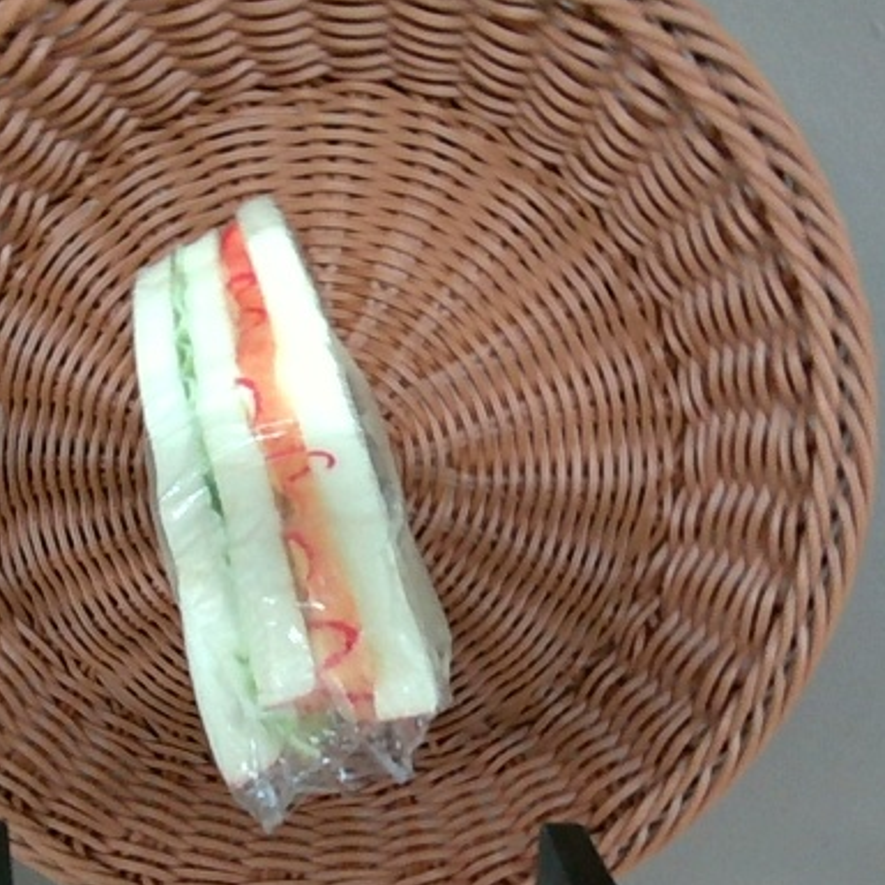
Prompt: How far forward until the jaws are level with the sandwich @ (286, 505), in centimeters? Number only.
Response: 4.2

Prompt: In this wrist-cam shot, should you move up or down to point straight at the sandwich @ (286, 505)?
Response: up

